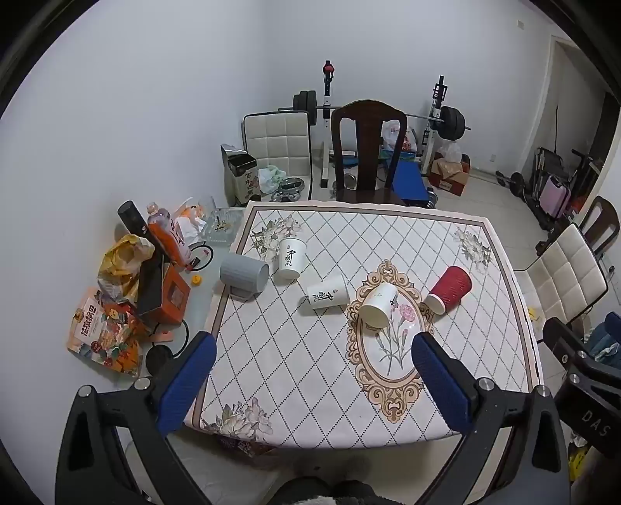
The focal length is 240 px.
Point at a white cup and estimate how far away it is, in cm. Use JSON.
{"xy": [378, 305], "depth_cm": 49.0}
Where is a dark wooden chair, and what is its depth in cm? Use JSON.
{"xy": [369, 152], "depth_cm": 121.7}
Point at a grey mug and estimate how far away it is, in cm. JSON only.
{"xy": [244, 274], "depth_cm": 55.1}
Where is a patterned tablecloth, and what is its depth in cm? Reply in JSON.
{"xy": [388, 241], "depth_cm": 69.2}
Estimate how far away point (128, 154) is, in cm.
47.9
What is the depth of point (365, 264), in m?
0.645
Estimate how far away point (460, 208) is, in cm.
190.4
